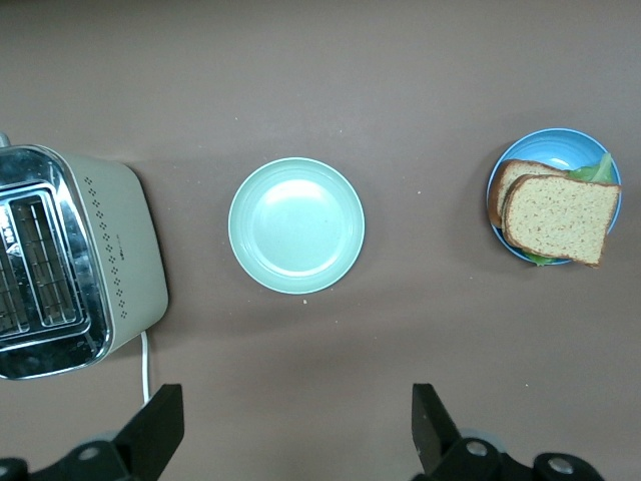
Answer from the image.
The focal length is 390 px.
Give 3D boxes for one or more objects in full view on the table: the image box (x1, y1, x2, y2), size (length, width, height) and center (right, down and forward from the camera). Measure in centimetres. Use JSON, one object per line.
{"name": "mint green plate", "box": [228, 157, 365, 295], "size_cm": [19.4, 19.4, 1.9], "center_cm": [-3.5, -2.0, 57.9]}

